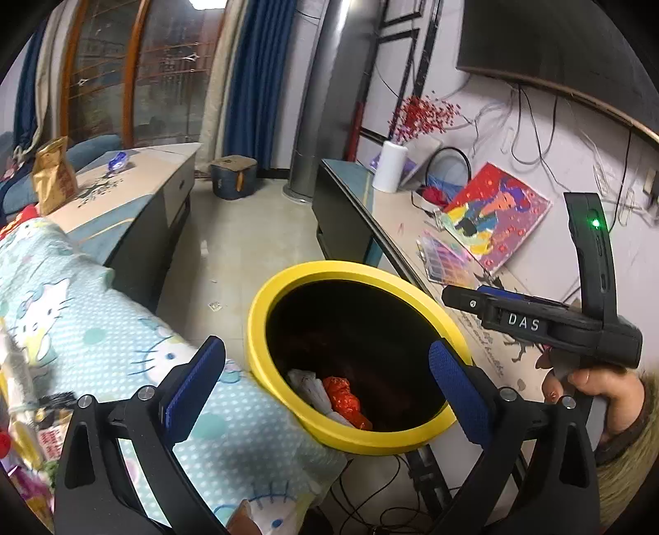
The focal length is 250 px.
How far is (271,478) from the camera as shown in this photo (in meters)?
0.11

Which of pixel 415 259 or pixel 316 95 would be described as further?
pixel 316 95

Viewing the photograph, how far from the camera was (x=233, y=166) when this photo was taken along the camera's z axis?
1501 millimetres

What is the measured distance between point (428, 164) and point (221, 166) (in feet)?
4.16

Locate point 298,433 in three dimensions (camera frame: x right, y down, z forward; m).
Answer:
(-0.021, 0.113, 0.149)

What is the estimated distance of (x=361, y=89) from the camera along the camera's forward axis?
1435 mm

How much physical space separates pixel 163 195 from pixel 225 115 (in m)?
1.10

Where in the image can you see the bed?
[103,329]

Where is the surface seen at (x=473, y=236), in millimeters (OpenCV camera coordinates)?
(446, -106, 677)

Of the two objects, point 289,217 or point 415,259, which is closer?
point 415,259

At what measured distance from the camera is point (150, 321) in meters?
0.18

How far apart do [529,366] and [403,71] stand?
1.51 metres

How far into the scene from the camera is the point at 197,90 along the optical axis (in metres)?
1.53

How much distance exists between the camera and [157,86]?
135.2 centimetres

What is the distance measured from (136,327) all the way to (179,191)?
3.701 feet

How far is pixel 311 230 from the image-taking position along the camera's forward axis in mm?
1467

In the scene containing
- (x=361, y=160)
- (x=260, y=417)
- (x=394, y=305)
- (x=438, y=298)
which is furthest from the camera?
(x=361, y=160)

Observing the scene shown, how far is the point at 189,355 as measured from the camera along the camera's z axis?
0.16 m
